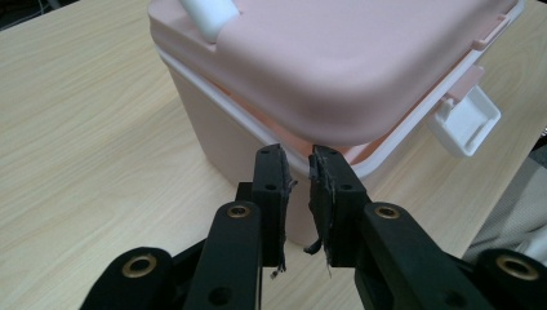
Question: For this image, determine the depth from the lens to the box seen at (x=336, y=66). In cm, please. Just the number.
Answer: 10.8

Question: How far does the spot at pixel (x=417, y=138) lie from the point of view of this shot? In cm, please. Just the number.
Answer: 28.8

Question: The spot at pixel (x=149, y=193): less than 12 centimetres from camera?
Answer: no

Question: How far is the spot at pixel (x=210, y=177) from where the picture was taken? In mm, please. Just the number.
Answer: 264

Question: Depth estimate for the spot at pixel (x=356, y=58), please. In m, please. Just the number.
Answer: 0.107

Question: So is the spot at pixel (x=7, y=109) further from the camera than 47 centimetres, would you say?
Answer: no

